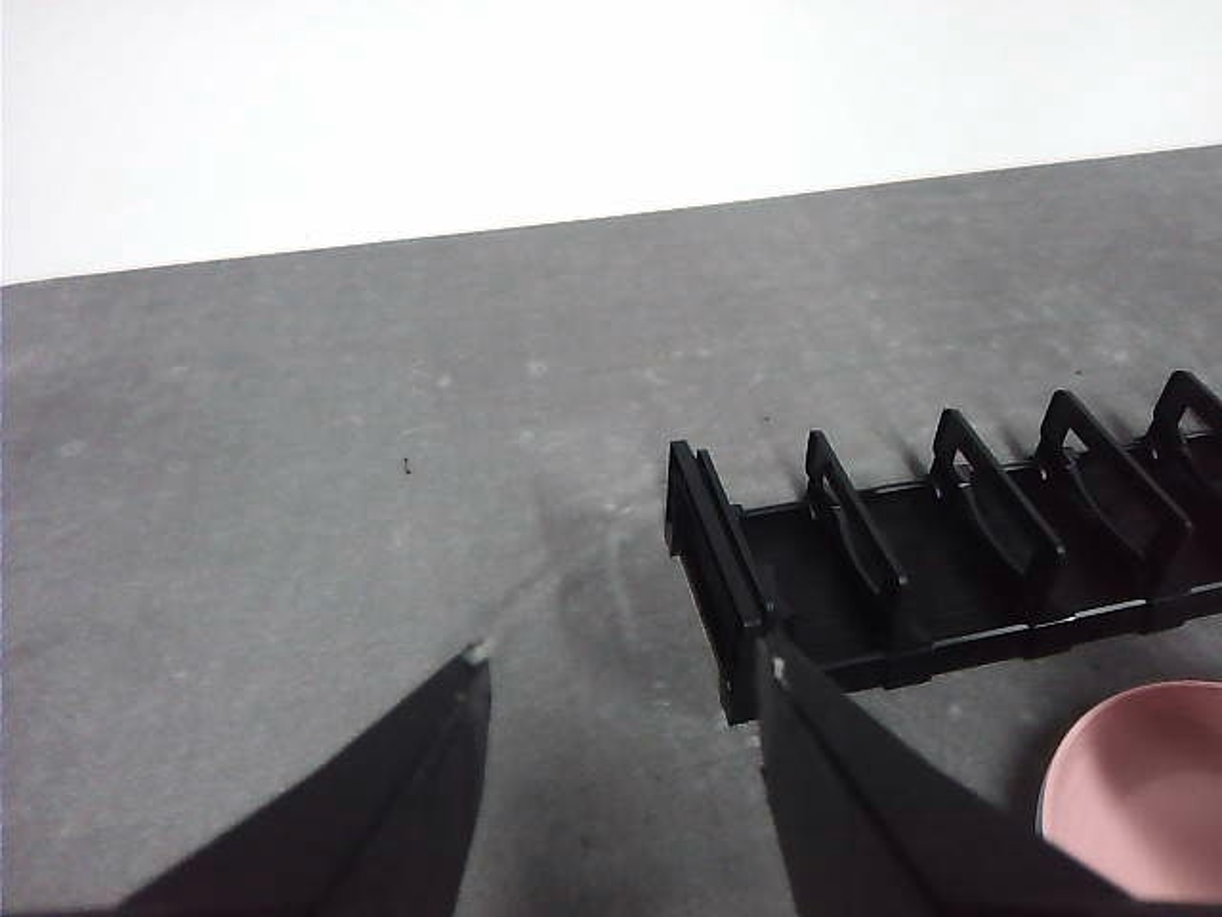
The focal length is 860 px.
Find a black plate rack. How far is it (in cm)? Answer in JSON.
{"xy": [978, 562], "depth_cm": 46.8}
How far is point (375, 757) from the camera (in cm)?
8.9
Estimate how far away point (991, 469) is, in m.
0.425
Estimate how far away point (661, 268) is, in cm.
71.5
